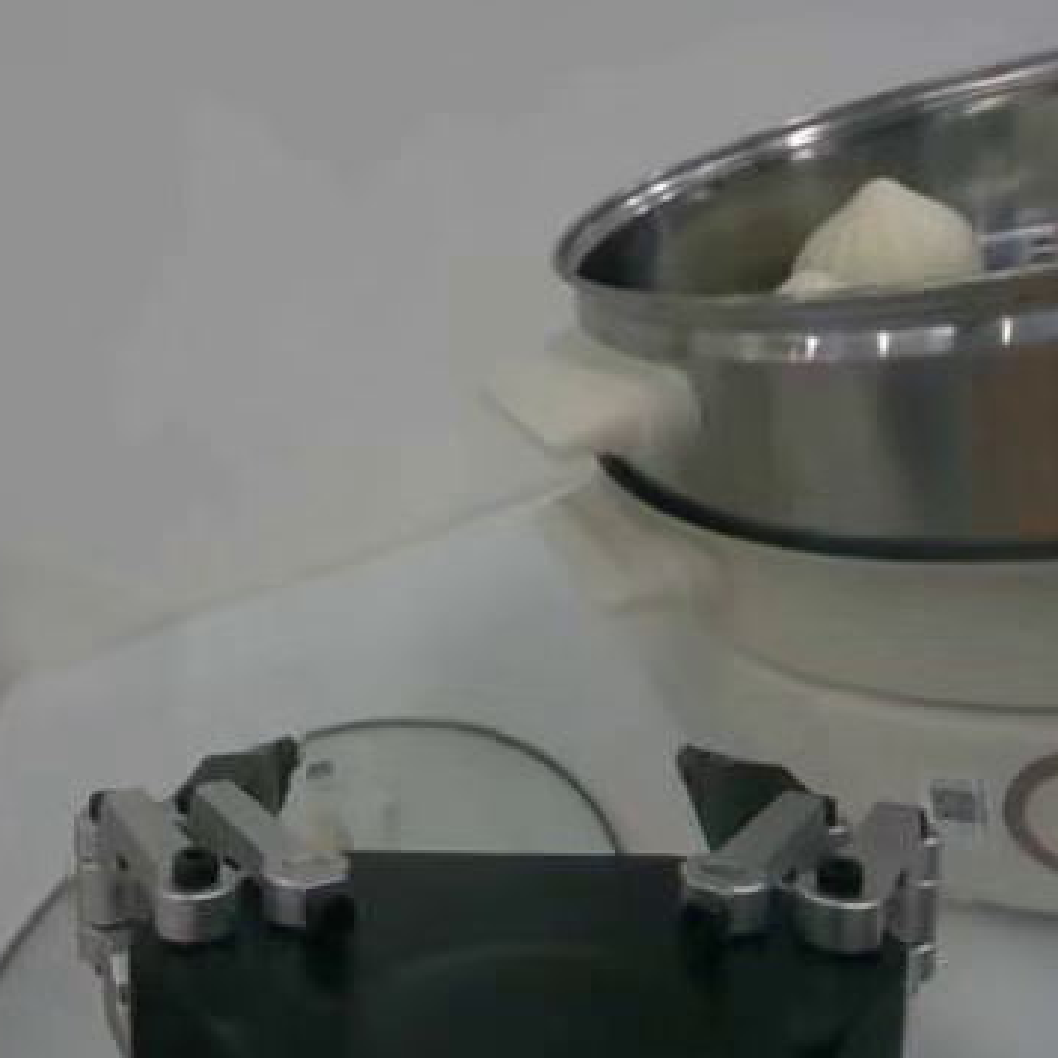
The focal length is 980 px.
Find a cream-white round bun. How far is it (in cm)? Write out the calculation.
Location: (896, 239)
Endpoints: (812, 233), (973, 233)
Size in the image = 973 - 812 = 161 px
Real size: about 6.1 cm
Distance from the camera = focal length * real size / size in the image = 980 * 6.1 / 161 = 37.1 cm
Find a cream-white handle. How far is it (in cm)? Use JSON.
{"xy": [598, 402], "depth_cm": 29.6}
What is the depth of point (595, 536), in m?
0.36
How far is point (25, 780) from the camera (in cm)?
57.0
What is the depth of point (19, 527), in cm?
64.2
